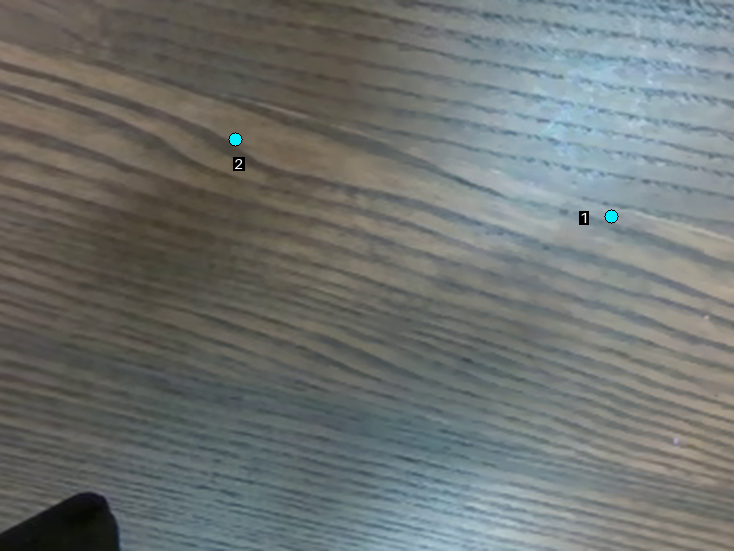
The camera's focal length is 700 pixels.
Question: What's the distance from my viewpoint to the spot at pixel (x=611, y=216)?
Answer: 18.0 cm.

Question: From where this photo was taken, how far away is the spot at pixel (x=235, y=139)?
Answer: 18.4 cm.

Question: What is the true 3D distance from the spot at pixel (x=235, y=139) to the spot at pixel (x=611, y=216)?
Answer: 10.0 cm.

